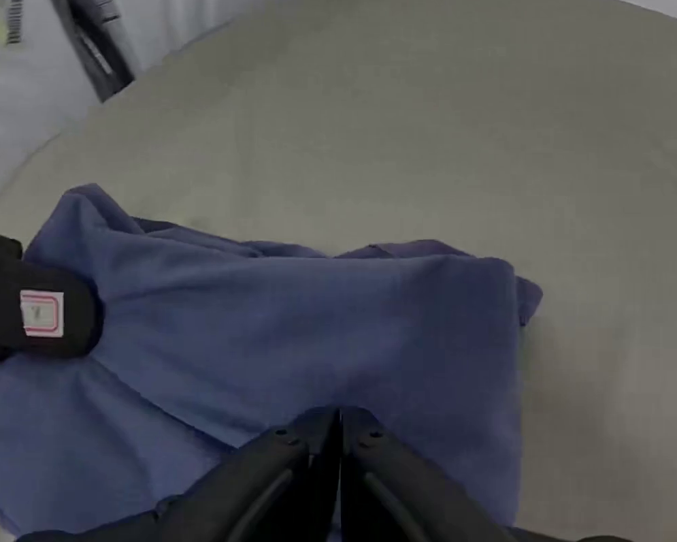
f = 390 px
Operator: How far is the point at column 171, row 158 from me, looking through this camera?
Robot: 303 millimetres.
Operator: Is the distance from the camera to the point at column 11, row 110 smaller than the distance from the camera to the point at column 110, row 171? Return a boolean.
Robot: False
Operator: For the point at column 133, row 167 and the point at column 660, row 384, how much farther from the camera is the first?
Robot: 182 millimetres.
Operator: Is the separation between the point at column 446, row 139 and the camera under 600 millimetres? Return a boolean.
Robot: True
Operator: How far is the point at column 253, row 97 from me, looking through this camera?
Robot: 345 millimetres.
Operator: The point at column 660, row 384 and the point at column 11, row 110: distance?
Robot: 757 millimetres.
